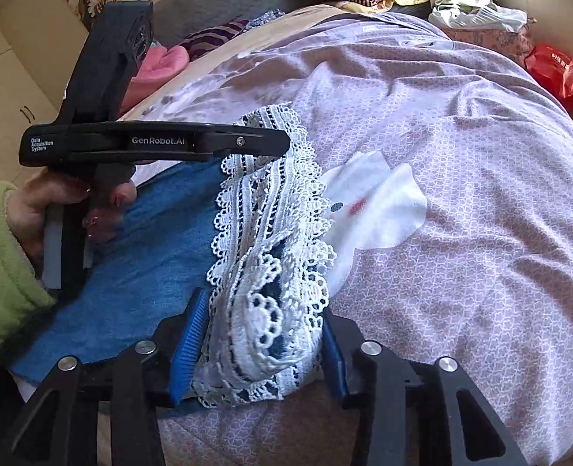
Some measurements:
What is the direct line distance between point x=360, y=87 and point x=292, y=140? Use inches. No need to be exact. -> About 5 inches
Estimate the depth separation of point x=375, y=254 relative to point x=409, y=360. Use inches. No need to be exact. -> About 2 inches
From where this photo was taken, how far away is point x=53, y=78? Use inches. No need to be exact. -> About 67 inches
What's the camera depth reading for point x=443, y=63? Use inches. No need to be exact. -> About 8 inches
